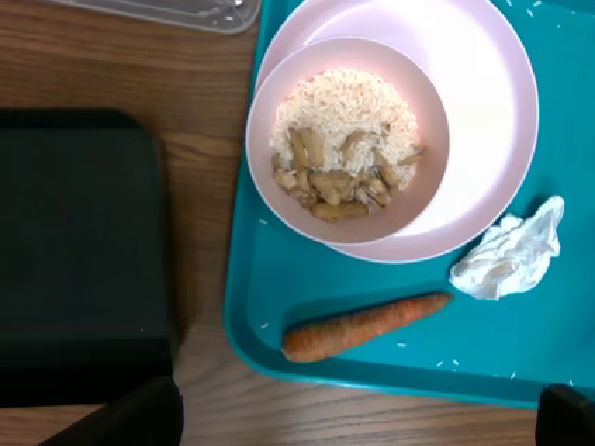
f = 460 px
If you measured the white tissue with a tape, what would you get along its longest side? 9.1 cm
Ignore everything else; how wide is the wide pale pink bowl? 12.0 cm
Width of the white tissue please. 4.9 cm
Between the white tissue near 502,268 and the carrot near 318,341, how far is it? 13.9 cm
